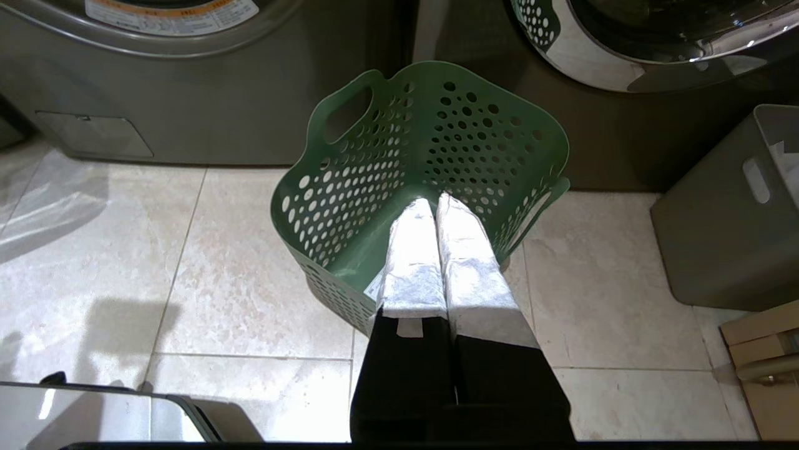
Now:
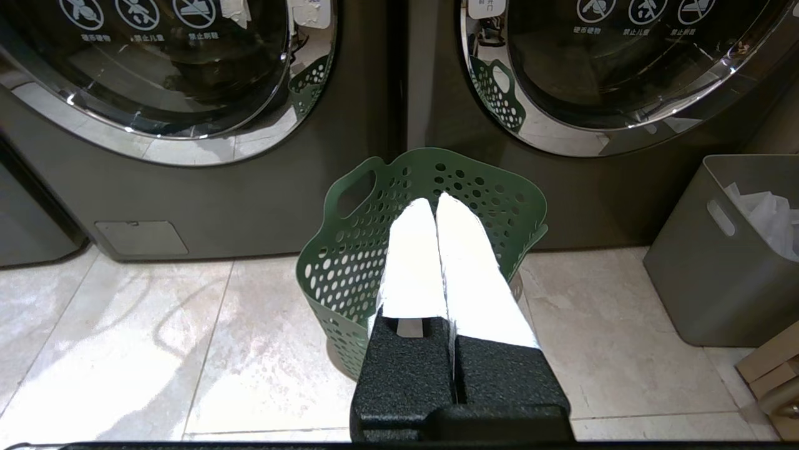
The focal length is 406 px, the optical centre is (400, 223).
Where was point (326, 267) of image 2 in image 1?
[307, 198]
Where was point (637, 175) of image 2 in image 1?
[672, 118]
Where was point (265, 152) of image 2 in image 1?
[242, 46]
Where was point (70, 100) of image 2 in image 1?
out of view
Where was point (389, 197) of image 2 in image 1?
[385, 118]
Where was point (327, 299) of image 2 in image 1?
[307, 231]
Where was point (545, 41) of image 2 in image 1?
out of view
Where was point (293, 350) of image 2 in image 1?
[269, 274]
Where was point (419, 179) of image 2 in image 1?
[423, 98]
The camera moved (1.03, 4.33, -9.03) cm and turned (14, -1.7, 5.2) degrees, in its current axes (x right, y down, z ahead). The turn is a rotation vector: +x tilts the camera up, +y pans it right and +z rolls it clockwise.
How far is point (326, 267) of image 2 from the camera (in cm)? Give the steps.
Match in image 1: (307, 198)
Lens distortion: small
With the camera's turn undone = (307, 198) rotated by (-14, 1.7, -5.2) degrees = (321, 306)
Parallax in y = 306 - 267 = 39 px
Pixels from centre = 306 - 223 = 83 px
Depth = (focal length · move down - pixels from centre · move ahead) / parallax = (406 · 4.33 - 83 · (-9.03)) / 39 = (1757.98 - (-749.49)) / 39 = 2507.47 / 39 = 64.3 cm
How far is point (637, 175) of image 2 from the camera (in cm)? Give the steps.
Match in image 1: (672, 118)
Lens distortion: small
With the camera's turn undone = (672, 118) rotated by (-14, 1.7, -5.2) degrees = (673, 194)
Parallax in x = 673 - 637 = 36 px
Pixels from centre = 673 - 400 = 273 px
Depth = (focal length · move right - pixels from centre · move ahead) / parallax = (406 · 1.03 - 273 · (-9.03)) / 36 = (418.18 - (-2465.19)) / 36 = 2883.37 / 36 = 80.1 cm
